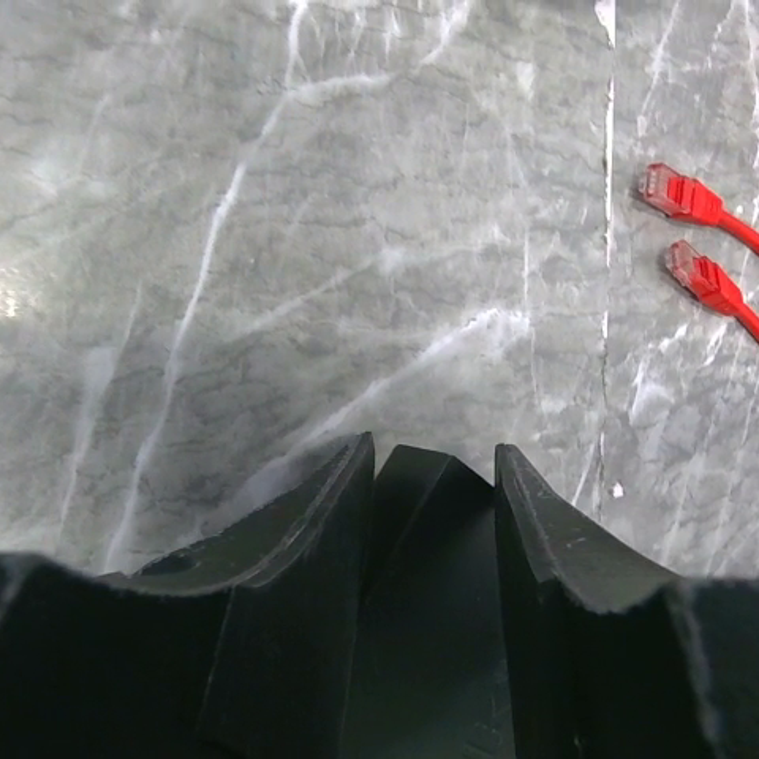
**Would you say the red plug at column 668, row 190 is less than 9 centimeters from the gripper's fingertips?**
no

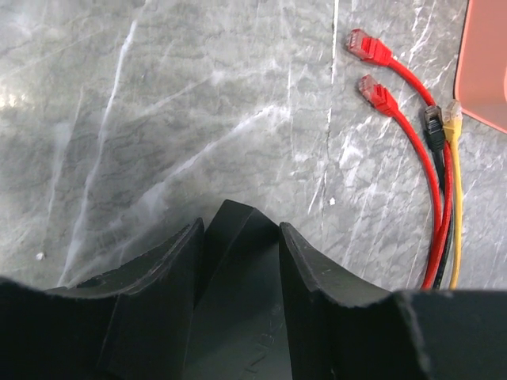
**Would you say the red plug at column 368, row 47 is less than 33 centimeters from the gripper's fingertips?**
yes

